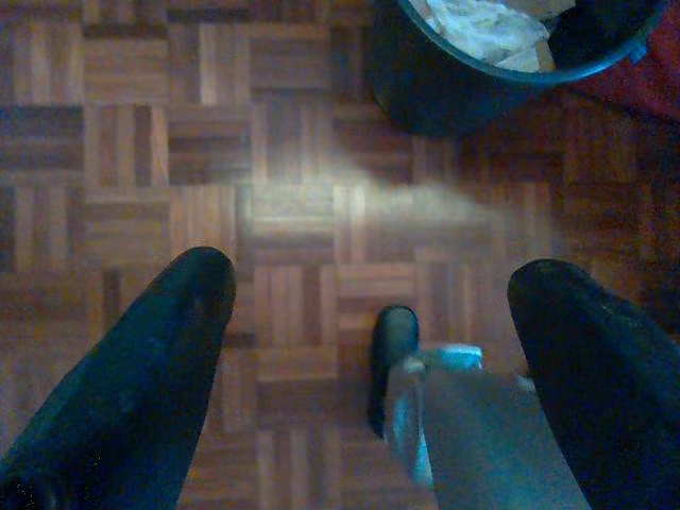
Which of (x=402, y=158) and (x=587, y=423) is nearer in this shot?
(x=587, y=423)

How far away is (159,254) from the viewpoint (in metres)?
0.62

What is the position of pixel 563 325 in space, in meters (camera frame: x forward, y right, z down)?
(0.081, 0.041, 0.013)

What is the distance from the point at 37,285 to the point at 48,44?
0.35 meters

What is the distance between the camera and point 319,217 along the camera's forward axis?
2.083 ft

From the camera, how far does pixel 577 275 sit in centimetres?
8.7

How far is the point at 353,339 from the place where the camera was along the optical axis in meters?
0.63

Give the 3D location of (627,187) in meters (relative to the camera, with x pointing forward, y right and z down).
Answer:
(0.669, 0.445, -0.106)

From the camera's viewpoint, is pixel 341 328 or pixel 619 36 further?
pixel 341 328

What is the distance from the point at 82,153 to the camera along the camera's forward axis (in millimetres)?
616

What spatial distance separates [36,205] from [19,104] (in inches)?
5.76

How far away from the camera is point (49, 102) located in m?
0.61

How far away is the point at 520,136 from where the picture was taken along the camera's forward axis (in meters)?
0.66

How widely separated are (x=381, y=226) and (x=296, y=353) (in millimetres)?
223

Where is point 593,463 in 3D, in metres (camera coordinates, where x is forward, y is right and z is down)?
(0.072, 0.042, 0.035)

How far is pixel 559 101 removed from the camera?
0.66 meters

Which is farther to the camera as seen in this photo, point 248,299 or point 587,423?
point 248,299

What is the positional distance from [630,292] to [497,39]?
0.44 m

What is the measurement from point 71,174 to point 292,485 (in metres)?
0.55

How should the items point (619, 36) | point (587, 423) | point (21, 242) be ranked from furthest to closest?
point (21, 242) > point (619, 36) > point (587, 423)

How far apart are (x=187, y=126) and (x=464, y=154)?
16.26 inches

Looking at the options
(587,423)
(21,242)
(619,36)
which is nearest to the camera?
(587,423)

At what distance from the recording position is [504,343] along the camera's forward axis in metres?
0.65
